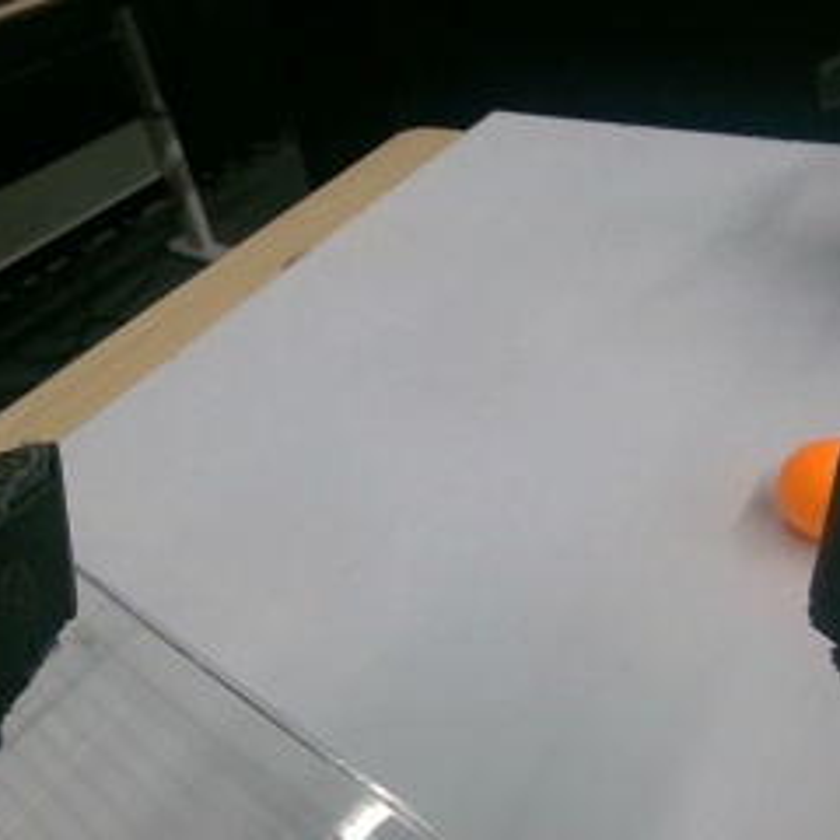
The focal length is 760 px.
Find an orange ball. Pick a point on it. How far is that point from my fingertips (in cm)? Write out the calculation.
Where the fingertips would meet: pixel (439, 470), depth ≈ 11.4 cm
Orange ball: pixel (810, 467), depth ≈ 29.4 cm
Forward = object depth - fingertip depth = 29.4 - 11.4 = 18.0 cm
Right of the fingertips ≈ 15.9 cm
Down from the fingertips ≈ 1.1 cm
Distance = √(forward² + right² + down²) = √(18.0² + 15.9² + 1.1²) = 24.0 cm
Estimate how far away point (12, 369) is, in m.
1.83
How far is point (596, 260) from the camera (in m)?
0.50
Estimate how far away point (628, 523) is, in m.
0.34
